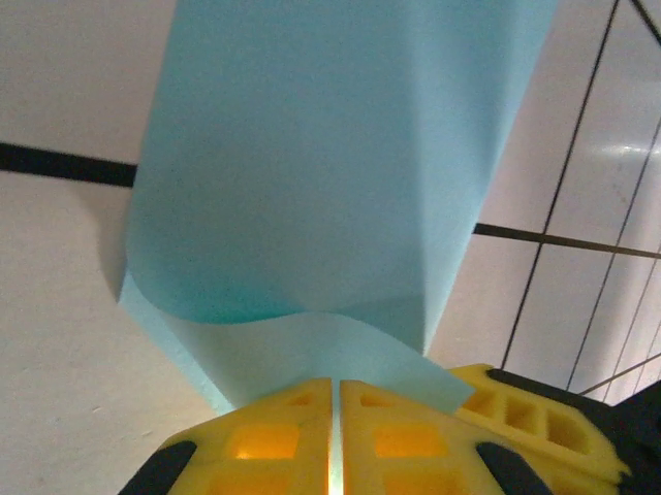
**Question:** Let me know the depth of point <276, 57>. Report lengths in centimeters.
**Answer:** 7.7

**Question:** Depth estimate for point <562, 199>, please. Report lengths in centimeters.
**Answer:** 17.1

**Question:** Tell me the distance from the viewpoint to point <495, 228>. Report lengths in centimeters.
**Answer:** 14.4

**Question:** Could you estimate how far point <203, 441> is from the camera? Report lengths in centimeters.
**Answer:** 6.4

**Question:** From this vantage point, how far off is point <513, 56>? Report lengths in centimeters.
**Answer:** 12.2

